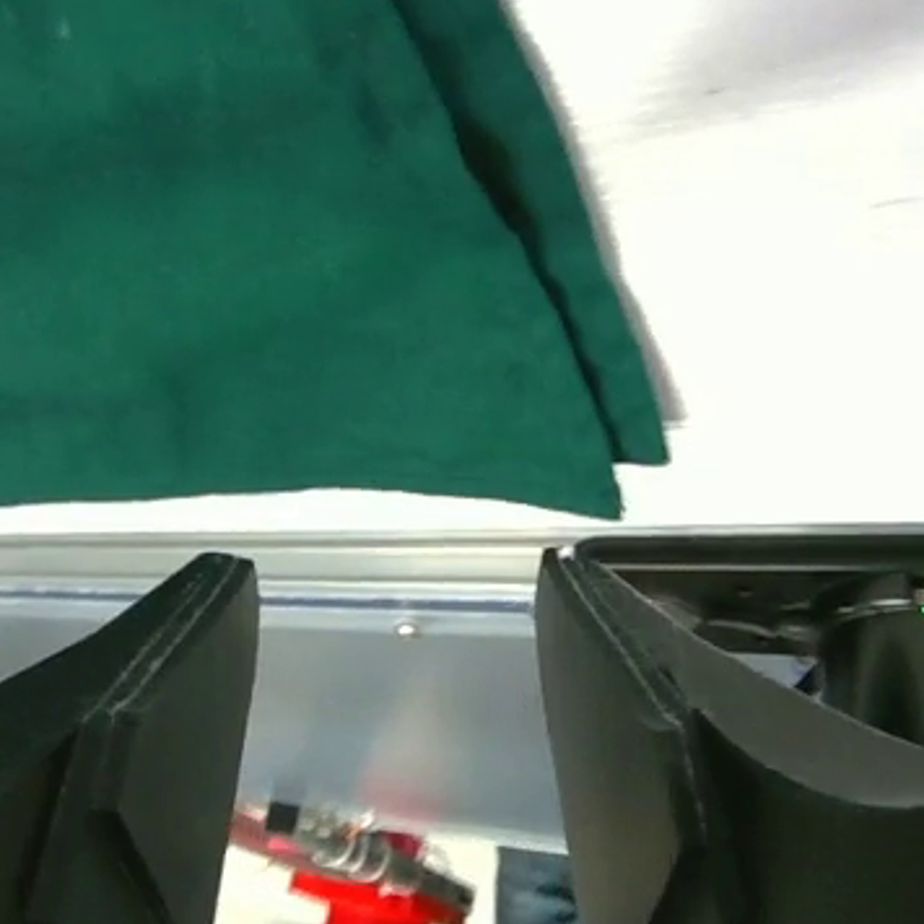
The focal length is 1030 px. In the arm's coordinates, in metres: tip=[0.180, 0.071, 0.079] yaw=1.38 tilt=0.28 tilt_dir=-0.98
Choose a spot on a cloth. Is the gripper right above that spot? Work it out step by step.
Cloth: pixel (29, 159)
Where the gripper would land: (458, 209)
Error right in the picture ≈ -0.083 m
Error up in the picture ≈ -0.005 m (measured in the arm's xy plane; from this camera angle, the point appears above the landing spot)
Picture right, in the arm's axes = (cos(yaw), sin(yaw)) = (cos(1.38), sin(1.38)) = (0.190, 0.982)
Picture up, in the arm's axes = (-sin(yaw), cos(yaw)) = (-0.982, 0.190)
Move = error right × picture right + error up × picture up = -0.083 × (0.190, 0.982) + (-0.005) × (-0.982, 0.190) = (-0.011, -0.082) m
Goal = tip + move = (0.180, 0.071) + (-0.011, -0.082) = (0.169, -0.011) m
Distance to move = √((-0.011)² + (-0.082)²) = 0.083 m
Lined up (within 0.02 m)? 0.083 ≥ 0.02, so no
